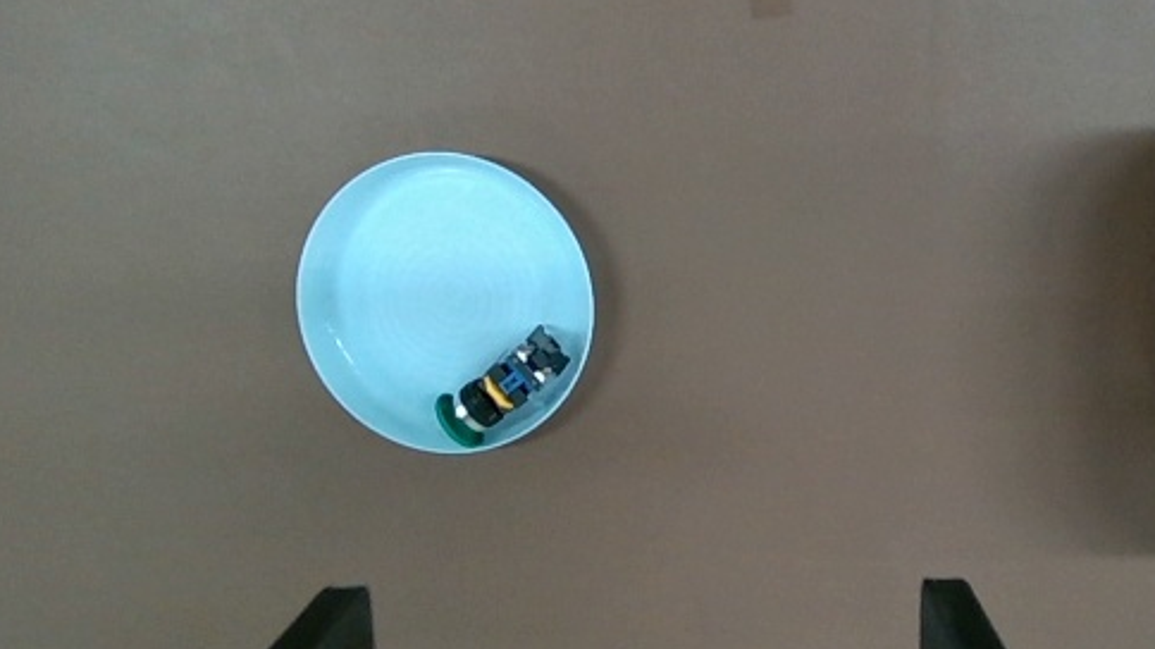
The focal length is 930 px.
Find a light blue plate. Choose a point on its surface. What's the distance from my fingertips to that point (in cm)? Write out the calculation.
Where the fingertips would meet: pixel (653, 598), depth: about 16.4 cm
Light blue plate: pixel (406, 263), depth: about 57.5 cm
Forward = object depth - fingertip depth = 57.5 - 16.4 = 41.1 cm
Right of the fingertips: about -17.9 cm
Down from the fingertips: about -5.3 cm
Total distance = sqrt(forward^2 + right^2 + down^2) = sqrt(41.1^2 + (-17.9)^2 + (-5.3)^2) = 45.1 cm
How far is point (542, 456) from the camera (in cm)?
58.0
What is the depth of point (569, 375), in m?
0.56
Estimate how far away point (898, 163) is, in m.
0.54
